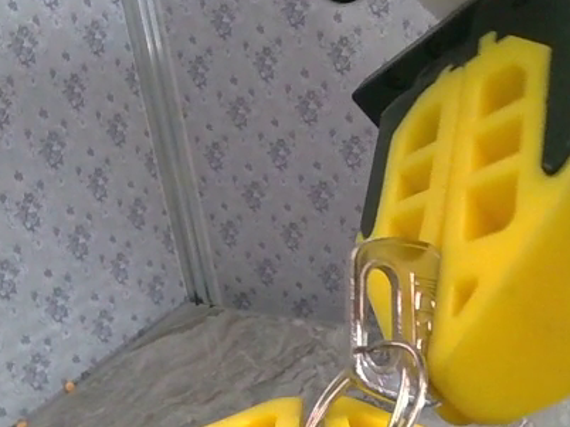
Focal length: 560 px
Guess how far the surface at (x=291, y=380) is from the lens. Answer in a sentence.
The surface at (x=291, y=380) lies at roughly 26.2 inches from the camera.
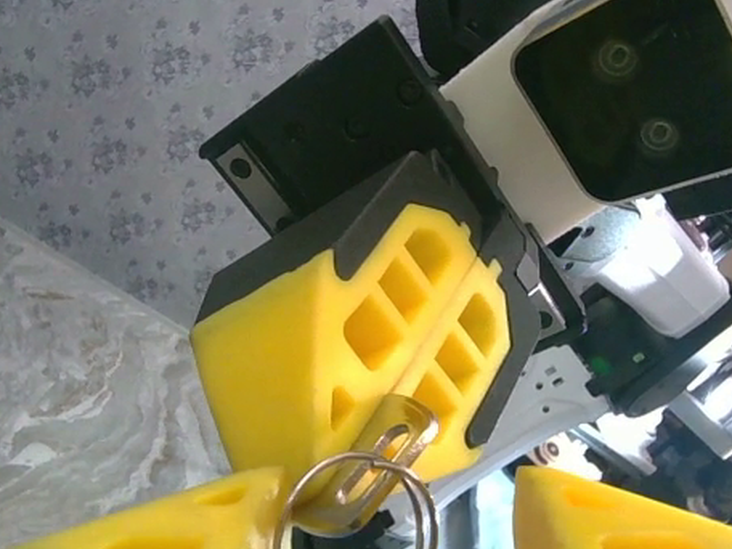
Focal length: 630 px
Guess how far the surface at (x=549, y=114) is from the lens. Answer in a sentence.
The surface at (x=549, y=114) lies at roughly 5.3 inches from the camera.
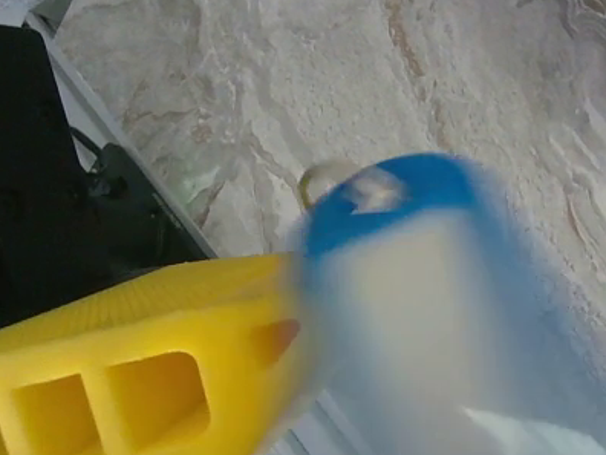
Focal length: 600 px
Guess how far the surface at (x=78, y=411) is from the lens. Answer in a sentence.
The surface at (x=78, y=411) lies at roughly 2.9 inches from the camera.
